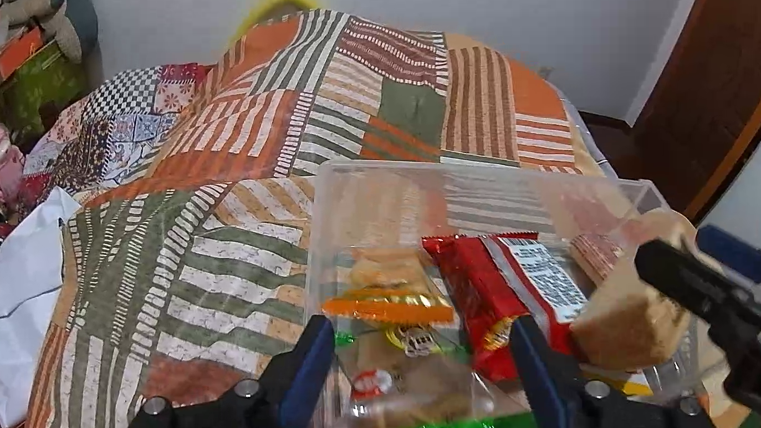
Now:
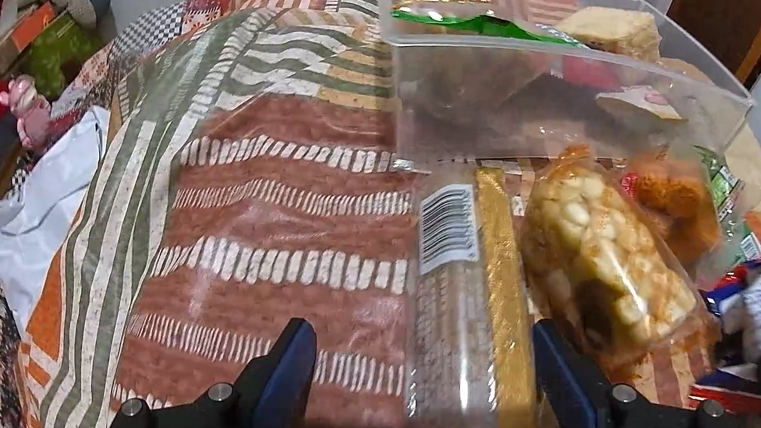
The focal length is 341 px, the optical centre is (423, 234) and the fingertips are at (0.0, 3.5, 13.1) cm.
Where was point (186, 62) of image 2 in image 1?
[123, 264]
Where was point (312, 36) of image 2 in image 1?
[252, 253]
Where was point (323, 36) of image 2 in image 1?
[265, 253]
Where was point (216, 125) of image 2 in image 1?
[161, 383]
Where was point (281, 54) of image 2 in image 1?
[219, 280]
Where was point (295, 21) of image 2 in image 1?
[239, 206]
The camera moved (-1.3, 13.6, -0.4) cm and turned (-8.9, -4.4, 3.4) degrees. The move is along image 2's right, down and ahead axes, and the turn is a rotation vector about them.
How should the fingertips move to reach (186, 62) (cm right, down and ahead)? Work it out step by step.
In image 1: (123, 264)
Lens distortion: too large to triangulate
Estimated depth ≈ 18.5 cm
Right of the camera ≈ -17.8 cm
Down from the camera ≈ -12.9 cm
From the fingertips = (right, down, depth) − fingertips = (-17.8, -12.9, 18.5) − (0.0, 3.5, 13.1) = (-17.8, -16.4, 5.4) cm
If I closed now, would that point be between the fingertips? no
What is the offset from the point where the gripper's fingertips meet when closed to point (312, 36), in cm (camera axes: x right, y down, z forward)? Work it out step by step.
In image 1: (252, 253)
Lens distortion: too large to triangulate
Estimated depth ≈ 21.8 cm
Right of the camera ≈ -8.5 cm
Down from the camera ≈ -15.1 cm
From the fingertips = (right, down, depth) − fingertips = (-8.5, -15.1, 21.8) − (0.0, 3.5, 13.1) = (-8.5, -18.6, 8.7) cm
If I closed now, would that point be between the fingertips? no
